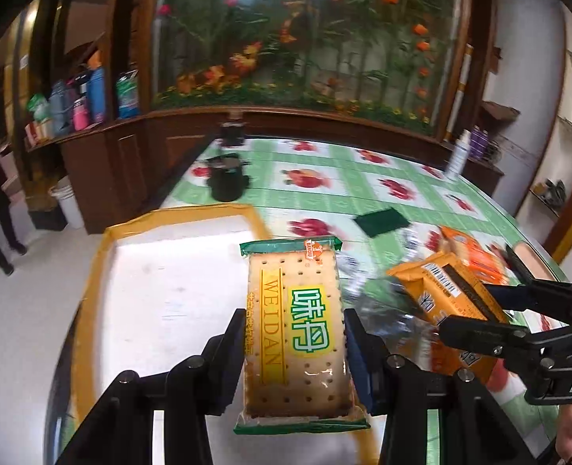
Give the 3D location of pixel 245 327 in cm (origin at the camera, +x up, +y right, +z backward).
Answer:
(-4.4, -1.9, -10.6)

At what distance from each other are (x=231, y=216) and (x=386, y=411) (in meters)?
0.26

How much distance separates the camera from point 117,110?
1.05 m

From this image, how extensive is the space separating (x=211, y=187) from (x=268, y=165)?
0.563 feet

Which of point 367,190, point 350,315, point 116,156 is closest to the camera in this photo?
point 350,315

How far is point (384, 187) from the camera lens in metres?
0.49

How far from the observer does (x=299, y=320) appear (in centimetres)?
10.8

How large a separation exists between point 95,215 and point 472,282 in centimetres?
184.5

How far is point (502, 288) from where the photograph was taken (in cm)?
12.7

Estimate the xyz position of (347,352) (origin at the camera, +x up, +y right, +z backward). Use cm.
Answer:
(-5.3, 2.7, -9.7)

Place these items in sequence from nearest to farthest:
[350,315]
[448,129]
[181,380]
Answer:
[181,380] < [350,315] < [448,129]

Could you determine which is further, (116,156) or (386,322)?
(116,156)

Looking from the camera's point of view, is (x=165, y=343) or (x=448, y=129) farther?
(x=448, y=129)

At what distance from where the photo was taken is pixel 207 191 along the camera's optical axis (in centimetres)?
39.7

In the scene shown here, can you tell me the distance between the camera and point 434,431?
128 millimetres

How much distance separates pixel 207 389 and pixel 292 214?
1.021ft

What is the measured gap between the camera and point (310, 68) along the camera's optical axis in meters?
1.11

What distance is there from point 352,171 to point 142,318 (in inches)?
19.42

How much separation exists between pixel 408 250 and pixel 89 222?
73.08 inches

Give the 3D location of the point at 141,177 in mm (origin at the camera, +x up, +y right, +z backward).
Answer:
(356, -897, -1292)

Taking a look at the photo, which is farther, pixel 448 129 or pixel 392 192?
pixel 448 129

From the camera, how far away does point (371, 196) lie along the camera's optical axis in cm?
44.6

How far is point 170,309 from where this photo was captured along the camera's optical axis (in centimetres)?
20.7
